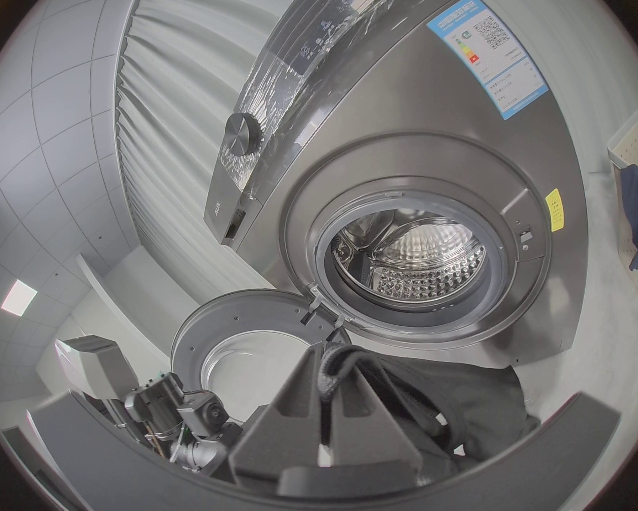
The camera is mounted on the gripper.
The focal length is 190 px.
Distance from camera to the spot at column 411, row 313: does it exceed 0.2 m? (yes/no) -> Yes.
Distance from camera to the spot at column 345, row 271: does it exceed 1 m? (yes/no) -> No.
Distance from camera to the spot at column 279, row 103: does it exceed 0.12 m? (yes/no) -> Yes.
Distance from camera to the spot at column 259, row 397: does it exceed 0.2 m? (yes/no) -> Yes.
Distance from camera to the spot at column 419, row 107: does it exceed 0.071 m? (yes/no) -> Yes.
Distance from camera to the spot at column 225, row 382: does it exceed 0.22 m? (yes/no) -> Yes.
